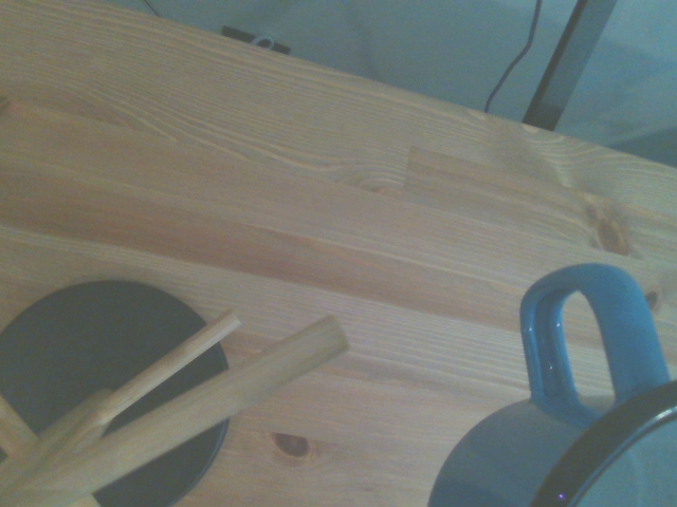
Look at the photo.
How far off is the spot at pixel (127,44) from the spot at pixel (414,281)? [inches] 10.6 inches.
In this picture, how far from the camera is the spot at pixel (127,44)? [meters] 0.462 meters.
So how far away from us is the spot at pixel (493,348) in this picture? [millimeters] 490 millimeters.
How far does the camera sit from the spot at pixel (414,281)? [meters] 0.483 meters.
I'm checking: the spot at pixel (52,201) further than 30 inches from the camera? No.
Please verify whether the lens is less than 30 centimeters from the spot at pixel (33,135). No.
